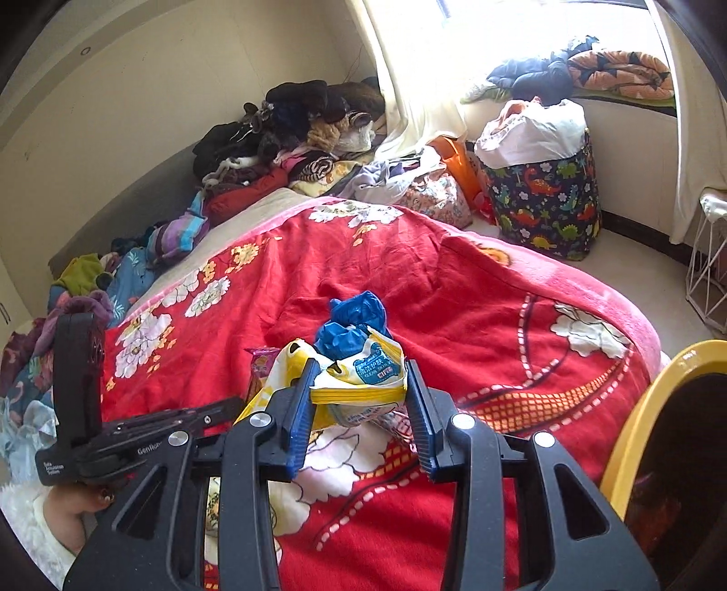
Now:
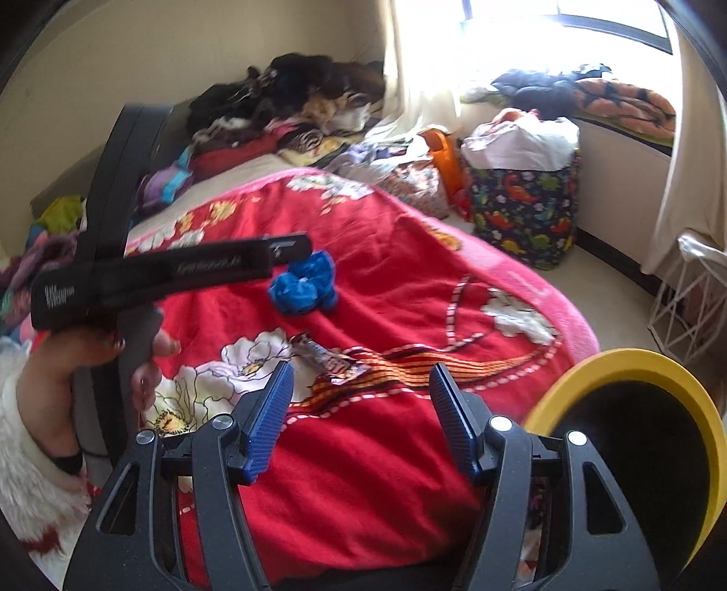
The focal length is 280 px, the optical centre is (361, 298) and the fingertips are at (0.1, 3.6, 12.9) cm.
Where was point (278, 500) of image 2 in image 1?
[363, 580]
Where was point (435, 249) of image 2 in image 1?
[490, 269]
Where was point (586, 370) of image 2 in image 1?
[667, 377]
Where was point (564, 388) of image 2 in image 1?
[651, 403]
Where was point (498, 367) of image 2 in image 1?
[581, 394]
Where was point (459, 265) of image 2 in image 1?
[518, 283]
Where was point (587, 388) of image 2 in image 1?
[670, 396]
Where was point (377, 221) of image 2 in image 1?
[417, 246]
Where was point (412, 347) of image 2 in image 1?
[490, 390]
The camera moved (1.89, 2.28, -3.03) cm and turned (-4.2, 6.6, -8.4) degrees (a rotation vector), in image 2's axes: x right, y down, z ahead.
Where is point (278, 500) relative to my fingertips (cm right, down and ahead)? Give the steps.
Match in image 1: (363, 580)
Lens distortion: too large to triangulate
Estimated depth ~ 13.5 cm
Right of the camera ~ -5.2 cm
Down from the camera ~ 12.6 cm
Offset = (right, down, depth) - fingertips = (-5.2, 12.6, 13.5) - (0.1, 3.6, 12.9) = (-5.3, 9.0, 0.6) cm
Would the fingertips close on that exact spot? no
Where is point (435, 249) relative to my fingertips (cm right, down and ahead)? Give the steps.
Match in image 1: (490, 269)
Lens distortion: too large to triangulate
Estimated depth ~ 28.5 cm
Right of the camera ~ 7.8 cm
Down from the camera ~ -5.2 cm
Offset = (right, down, depth) - fingertips = (7.8, -5.2, 28.5) - (0.1, 3.6, 12.9) = (7.7, -8.8, 15.6) cm
Would the fingertips close on that exact spot? no
